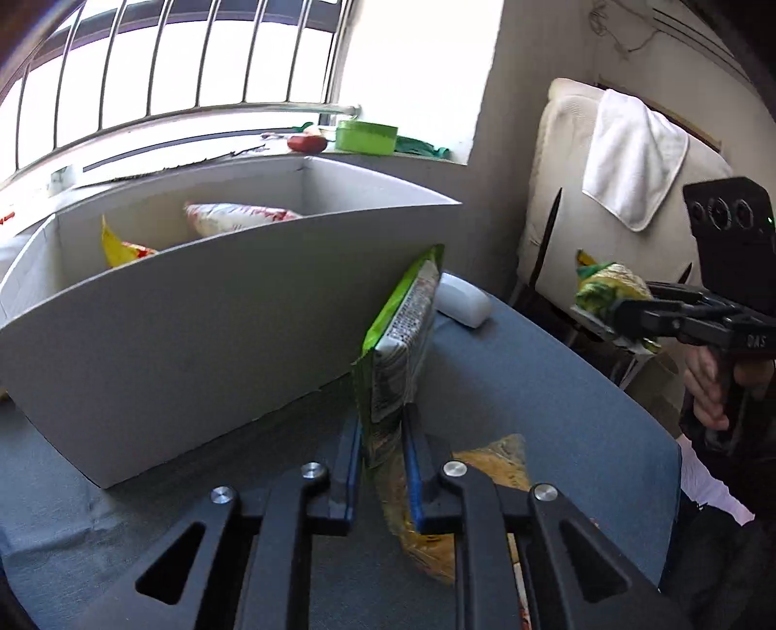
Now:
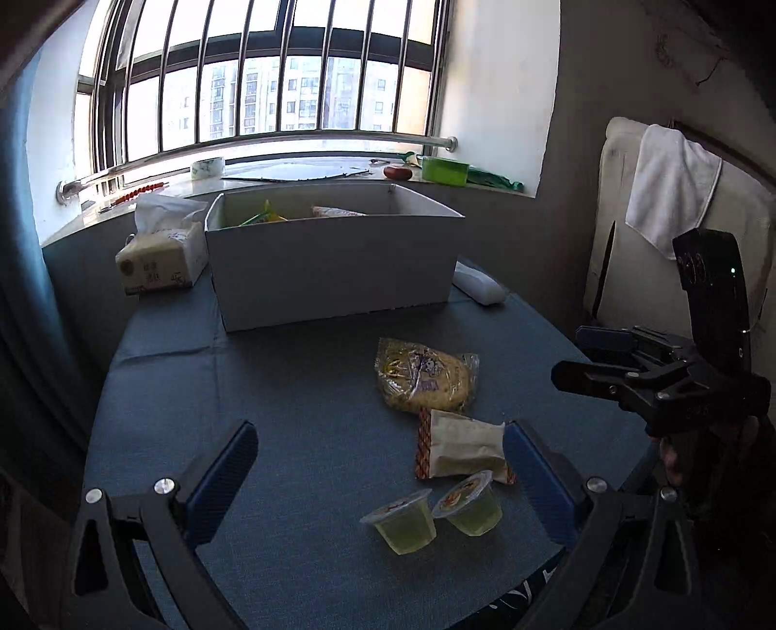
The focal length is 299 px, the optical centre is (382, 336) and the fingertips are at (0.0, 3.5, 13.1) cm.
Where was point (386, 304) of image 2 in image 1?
[343, 368]
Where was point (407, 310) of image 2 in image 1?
[378, 369]
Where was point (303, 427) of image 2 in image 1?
out of view
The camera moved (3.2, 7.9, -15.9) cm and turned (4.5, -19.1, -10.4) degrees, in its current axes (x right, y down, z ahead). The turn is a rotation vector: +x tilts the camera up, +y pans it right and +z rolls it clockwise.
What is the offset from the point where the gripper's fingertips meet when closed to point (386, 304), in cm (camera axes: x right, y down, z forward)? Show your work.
In image 1: (343, 368)
Lens distortion: small
With the camera's turn undone = (343, 368) rotated by (-4.5, 19.1, 10.4) degrees = (436, 394)
Parallax in y = 394 - 304 = 90 px
Pixels from centre = 394 - 336 = 58 px
Depth = (focal length · move down - pixels from centre · move ahead) / parallax = (299 · 7.9 - 58 · (-15.9)) / 90 = (2362.1 - (-922.2)) / 90 = 3284.3 / 90 = 36.5 cm
Right of the camera = (x - centre x) · depth / focal length = (386 - 382) · 36.5 / 299 = 0.5 cm
Down from the camera = (y - centre y) · depth / focal length = (304 - 336) · 36.5 / 299 = -3.9 cm
Offset = (right, down, depth) - fingertips = (0.5, -3.9, 36.5) - (0.0, 3.5, 13.1) = (0.5, -7.4, 23.4) cm
Between the fingers? no
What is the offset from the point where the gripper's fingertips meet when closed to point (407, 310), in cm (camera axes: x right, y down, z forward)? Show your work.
In image 1: (378, 369)
Lens distortion: small
With the camera's turn undone = (378, 369) rotated by (-4.5, 19.1, 10.4) degrees = (472, 403)
Parallax in y = 403 - 310 = 93 px
Pixels from centre = 403 - 336 = 67 px
Depth = (focal length · move down - pixels from centre · move ahead) / parallax = (299 · 7.9 - 67 · (-15.9)) / 93 = (2362.1 - (-1065.3)) / 93 = 3427.4 / 93 = 36.9 cm
Right of the camera = (x - centre x) · depth / focal length = (407 - 382) · 36.9 / 299 = 3.1 cm
Down from the camera = (y - centre y) · depth / focal length = (310 - 336) · 36.9 / 299 = -3.2 cm
Offset = (right, down, depth) - fingertips = (3.1, -3.2, 36.9) - (0.0, 3.5, 13.1) = (3.1, -6.7, 23.8) cm
Between the fingers? no
